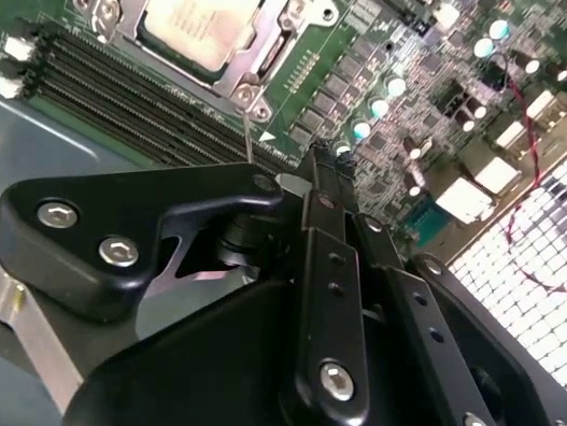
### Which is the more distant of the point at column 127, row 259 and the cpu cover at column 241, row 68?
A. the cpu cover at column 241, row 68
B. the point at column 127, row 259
A.

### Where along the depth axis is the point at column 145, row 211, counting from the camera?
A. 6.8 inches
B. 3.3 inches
B.

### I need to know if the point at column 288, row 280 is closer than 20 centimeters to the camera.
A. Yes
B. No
A.

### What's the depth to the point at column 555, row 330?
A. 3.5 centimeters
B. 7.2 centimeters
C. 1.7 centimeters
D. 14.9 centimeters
D.

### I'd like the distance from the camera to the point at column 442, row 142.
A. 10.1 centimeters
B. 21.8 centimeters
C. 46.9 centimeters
B.

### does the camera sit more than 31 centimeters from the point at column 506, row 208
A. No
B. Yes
A.

